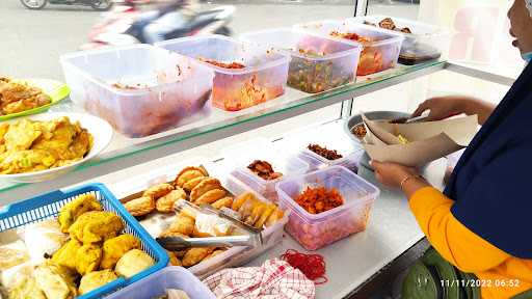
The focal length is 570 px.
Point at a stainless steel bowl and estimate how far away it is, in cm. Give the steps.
Position in the image: (371, 117)
Edge pixels: (353, 141), (396, 111)
Apparent size = √((396 − 353)² + (141 − 111)²) = 52 px
Real size ≈ 15.1 cm
Distance from the camera = focal length × real size / apparent size = 570 × 15.1 / 52 = 165.5 cm
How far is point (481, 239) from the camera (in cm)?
97.3
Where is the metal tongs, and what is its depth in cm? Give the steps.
Position in the image: (213, 241)
Edge pixels: (157, 238), (260, 232)
Apparent size = √((260 − 157)² + (238 − 232)²) = 103 px
Real size ≈ 21.2 cm
Distance from the camera = focal length × real size / apparent size = 570 × 21.2 / 103 = 117.3 cm
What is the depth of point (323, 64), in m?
1.221
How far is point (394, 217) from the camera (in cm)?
148.7
